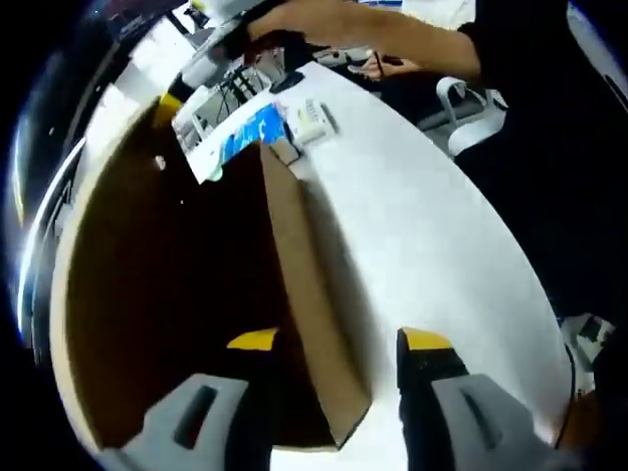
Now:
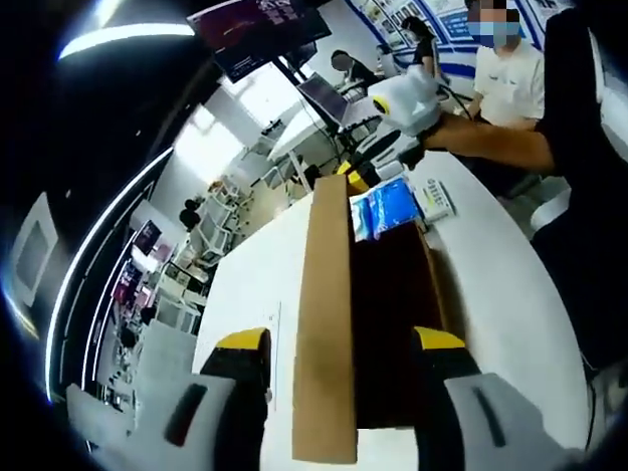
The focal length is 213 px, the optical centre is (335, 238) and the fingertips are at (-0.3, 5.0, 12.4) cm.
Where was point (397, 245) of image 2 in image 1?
[244, 178]
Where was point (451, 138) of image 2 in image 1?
[295, 19]
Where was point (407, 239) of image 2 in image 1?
[252, 167]
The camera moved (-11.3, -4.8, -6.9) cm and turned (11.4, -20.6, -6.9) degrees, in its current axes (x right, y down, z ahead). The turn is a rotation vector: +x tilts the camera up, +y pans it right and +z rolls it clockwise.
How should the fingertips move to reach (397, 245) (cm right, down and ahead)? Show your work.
Match in image 1: (244, 178)
Lens distortion: too large to triangulate
Estimated depth ≈ 34.1 cm
Right of the camera ≈ 10.1 cm
Down from the camera ≈ 1.2 cm
Offset = (right, down, depth) − fingertips = (10.1, 1.2, 34.1) − (-0.3, 5.0, 12.4) = (10.4, -3.8, 21.7) cm
Is that point where the fingertips would close? no
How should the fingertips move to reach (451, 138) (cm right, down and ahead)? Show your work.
Match in image 1: (295, 19)
Lens distortion: too large to triangulate
Estimated depth ≈ 22.1 cm
Right of the camera ≈ 14.8 cm
Down from the camera ≈ -12.8 cm
Offset = (right, down, depth) − fingertips = (14.8, -12.8, 22.1) − (-0.3, 5.0, 12.4) = (15.1, -17.8, 9.7) cm
Is that point where the fingertips would close? no
